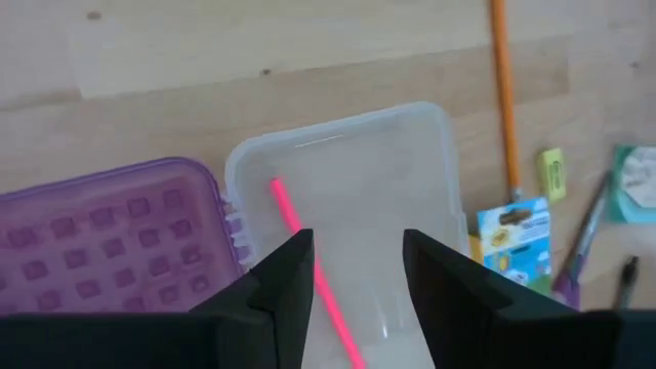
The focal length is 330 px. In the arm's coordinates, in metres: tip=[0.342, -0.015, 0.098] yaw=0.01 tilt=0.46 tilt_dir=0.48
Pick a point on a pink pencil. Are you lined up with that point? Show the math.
Pink pencil: at (288, 211)
Going straight down, the gripper lands at: (281, 199)
Offset right in the picture ≈ 0.004 m
Offset up in the picture ≈ -0.008 m
Picture right, in the arm's axes = (cos(yaw), sin(yaw)) = (cos(0.01), sin(0.01)) = (1.000, 0.010)
Picture up, in the arm's axes = (-sin(yaw), cos(yaw)) = (-0.010, 1.000)
Move = offset right * picture right + offset up * picture up = 0.004 * (1.000, 0.010) + (-0.008) * (-0.010, 1.000) = (0.004, -0.008) m
Goal = tip + move = (0.342, -0.015) + (0.004, -0.008) = (0.346, -0.023) m
Length of the move = sqrt(0.004^2 + (-0.008)^2) = 0.009 m
Lined up (within 0.02 m)? 0.009 < 0.02, so yes
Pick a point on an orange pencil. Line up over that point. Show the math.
Orange pencil: at (499, 15)
Going straight down, the gripper lands at: (281, 199)
Offset right in the picture ≈ 0.167 m
Offset up in the picture ≈ 0.125 m
Picture right, in the arm's axes = (cos(yaw), sin(yaw)) = (cos(0.01), sin(0.01)) = (1.000, 0.010)
Picture up, in the arm's axes = (-sin(yaw), cos(yaw)) = (-0.010, 1.000)
Move = offset right * picture right + offset up * picture up = 0.167 * (1.000, 0.010) + 0.125 * (-0.010, 1.000) = (0.166, 0.127) m
Goal = tip + move = (0.342, -0.015) + (0.166, 0.127) = (0.508, 0.112) m
Length of the move = sqrt(0.166^2 + 0.127^2) = 0.209 m
Lined up already (within 0.02 m)? 0.209 >= 0.02, so no
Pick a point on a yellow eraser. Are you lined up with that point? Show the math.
Yellow eraser: at (549, 159)
Going straight down, the gripper lands at: (281, 199)
Offset right in the picture ≈ 0.228 m
Offset up in the picture ≈ 0.018 m
Picture right, in the arm's axes = (cos(yaw), sin(yaw)) = (cos(0.01), sin(0.01)) = (1.000, 0.010)
Picture up, in the arm's axes = (-sin(yaw), cos(yaw)) = (-0.010, 1.000)
Move = offset right * picture right + offset up * picture up = 0.228 * (1.000, 0.010) + 0.018 * (-0.010, 1.000) = (0.228, 0.020) m
Goal = tip + move = (0.342, -0.015) + (0.228, 0.020) = (0.570, 0.005) m
Length of the move = sqrt(0.228^2 + 0.020^2) = 0.229 m
Lined up (within 0.02 m)? 0.229 >= 0.02, so no
